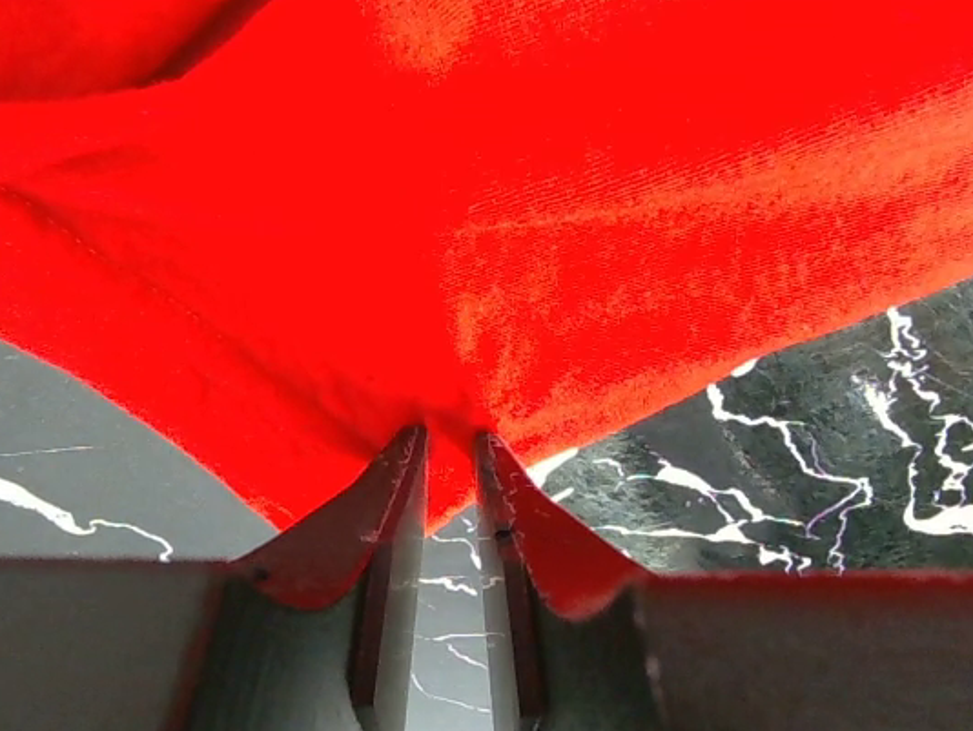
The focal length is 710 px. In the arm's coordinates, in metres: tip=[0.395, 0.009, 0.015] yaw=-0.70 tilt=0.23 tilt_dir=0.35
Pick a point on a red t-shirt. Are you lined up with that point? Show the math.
Red t-shirt: at (563, 188)
Going straight down, the gripper lands at: (447, 450)
Error right in the image ≈ 0.018 m
Error up in the image ≈ 0.058 m
Image right, in the arm's axes = (cos(yaw), sin(yaw)) = (cos(-0.70), sin(-0.70)) = (0.765, -0.644)
Image up, in the arm's axes = (-sin(yaw), cos(yaw)) = (0.644, 0.765)
Move = error right × image right + error up × image up = 0.018 × (0.765, -0.644) + 0.058 × (0.644, 0.765) = (0.051, 0.033) m
Goal = tip + move = (0.395, 0.009) + (0.051, 0.033) = (0.446, 0.042) m
Distance to move = √(0.051² + 0.033²) = 0.061 m
Lined up (within 0.02 m)? 0.061 ≥ 0.02, so no
